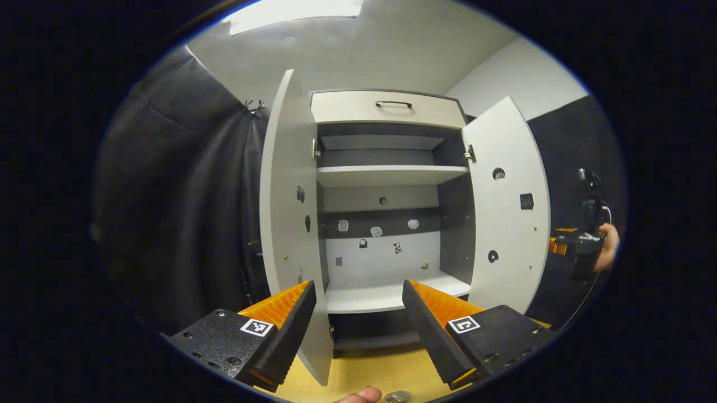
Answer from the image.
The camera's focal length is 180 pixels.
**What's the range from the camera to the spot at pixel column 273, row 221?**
~18.4 centimetres

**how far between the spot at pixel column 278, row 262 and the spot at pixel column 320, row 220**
~38.0 centimetres

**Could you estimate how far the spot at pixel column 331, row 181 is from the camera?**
~58.7 centimetres

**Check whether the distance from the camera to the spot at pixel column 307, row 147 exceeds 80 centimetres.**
No

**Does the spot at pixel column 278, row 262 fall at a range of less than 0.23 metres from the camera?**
Yes

